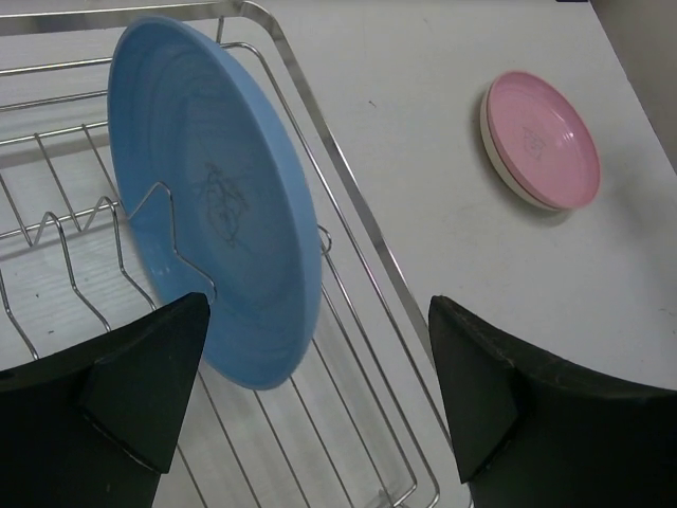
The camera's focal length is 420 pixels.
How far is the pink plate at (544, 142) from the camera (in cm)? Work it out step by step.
Real span: about 20.0 cm
Opposite edges: (501, 75), (583, 205)
Apparent span = sqrt((583 - 501)^2 + (205 - 75)^2) = 154 px
Distance = focal length * real span / apparent span = 420 * 20.0 / 154 = 54.5 cm
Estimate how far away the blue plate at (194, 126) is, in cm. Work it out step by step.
Real span: about 17.8 cm
Opposite edges: (128, 27), (304, 353)
Apparent span = sqrt((304 - 128)^2 + (353 - 27)^2) = 370 px
Distance = focal length * real span / apparent span = 420 * 17.8 / 370 = 20.2 cm
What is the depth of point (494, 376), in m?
0.086
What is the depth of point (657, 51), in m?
0.775
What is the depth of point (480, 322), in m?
0.111
